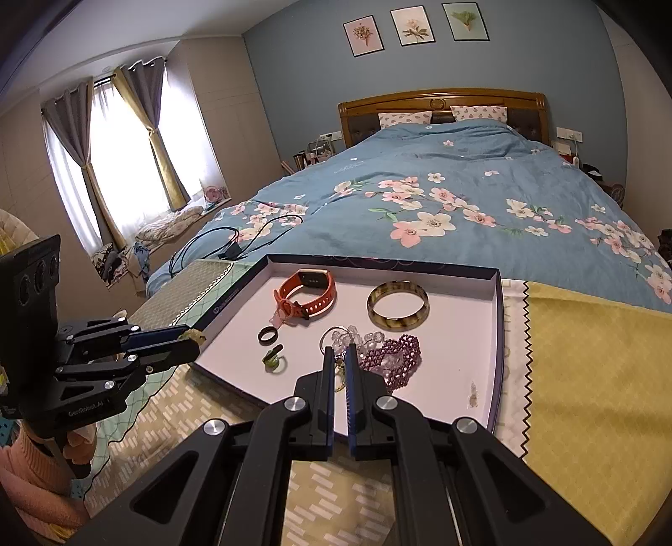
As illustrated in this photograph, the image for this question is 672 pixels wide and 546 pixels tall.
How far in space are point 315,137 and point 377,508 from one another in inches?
111.83

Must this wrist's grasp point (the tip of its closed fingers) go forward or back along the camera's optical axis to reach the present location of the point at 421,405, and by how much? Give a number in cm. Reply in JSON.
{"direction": "forward", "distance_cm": 4.1}

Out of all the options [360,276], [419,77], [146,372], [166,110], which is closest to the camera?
[146,372]

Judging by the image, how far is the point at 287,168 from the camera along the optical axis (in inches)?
106.89

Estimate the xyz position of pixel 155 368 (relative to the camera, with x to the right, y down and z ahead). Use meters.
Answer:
(-0.118, 0.050, 0.131)

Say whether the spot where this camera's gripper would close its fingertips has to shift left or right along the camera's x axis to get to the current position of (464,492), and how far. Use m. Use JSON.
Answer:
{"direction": "right", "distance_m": 0.034}

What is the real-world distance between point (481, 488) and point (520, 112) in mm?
2218

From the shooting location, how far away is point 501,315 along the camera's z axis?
18.0 cm

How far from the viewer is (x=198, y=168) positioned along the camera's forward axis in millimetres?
2234

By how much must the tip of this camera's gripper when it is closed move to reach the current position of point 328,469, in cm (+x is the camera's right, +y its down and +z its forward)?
(-0.7, 8.7, 1.9)

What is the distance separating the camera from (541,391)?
142mm

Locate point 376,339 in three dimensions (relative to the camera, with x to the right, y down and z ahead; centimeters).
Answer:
(3.5, 4.3, 22.7)

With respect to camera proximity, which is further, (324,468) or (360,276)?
(360,276)

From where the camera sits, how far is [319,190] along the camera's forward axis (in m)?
1.015

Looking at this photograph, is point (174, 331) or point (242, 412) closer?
point (174, 331)

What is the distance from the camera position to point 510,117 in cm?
123.9

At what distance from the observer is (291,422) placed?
7.2 cm

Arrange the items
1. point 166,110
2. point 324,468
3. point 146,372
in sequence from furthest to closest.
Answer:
point 166,110 > point 324,468 > point 146,372

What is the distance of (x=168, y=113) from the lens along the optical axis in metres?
1.687

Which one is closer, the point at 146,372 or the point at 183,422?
the point at 146,372

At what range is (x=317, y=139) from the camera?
2.337m

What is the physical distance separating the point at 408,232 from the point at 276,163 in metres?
2.733

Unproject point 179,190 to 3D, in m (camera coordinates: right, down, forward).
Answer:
(-1.555, -0.994, 2.067)

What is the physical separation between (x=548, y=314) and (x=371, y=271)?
0.201m

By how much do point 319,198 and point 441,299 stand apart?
80.2 cm

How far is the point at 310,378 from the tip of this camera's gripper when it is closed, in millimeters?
34

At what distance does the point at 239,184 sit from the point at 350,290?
8.322 feet
